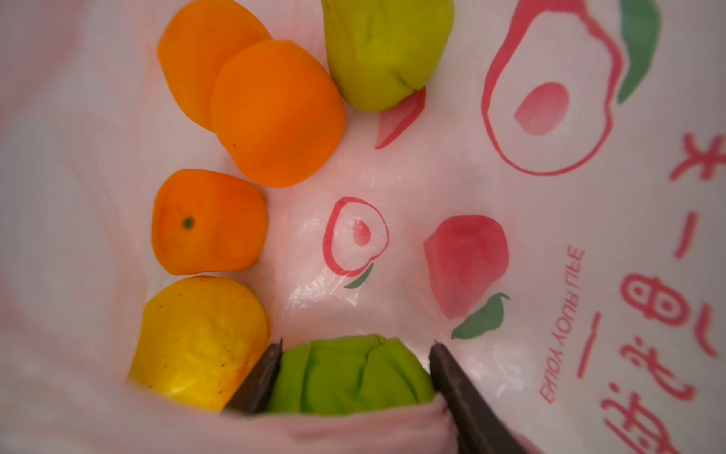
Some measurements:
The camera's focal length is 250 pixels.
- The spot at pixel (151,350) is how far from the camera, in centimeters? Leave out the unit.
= 13.3
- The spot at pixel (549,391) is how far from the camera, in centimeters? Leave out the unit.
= 12.7
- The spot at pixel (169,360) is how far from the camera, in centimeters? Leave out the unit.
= 13.2
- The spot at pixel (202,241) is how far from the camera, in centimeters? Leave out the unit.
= 15.9
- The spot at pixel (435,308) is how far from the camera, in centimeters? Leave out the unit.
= 14.8
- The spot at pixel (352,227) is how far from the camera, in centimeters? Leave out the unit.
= 16.6
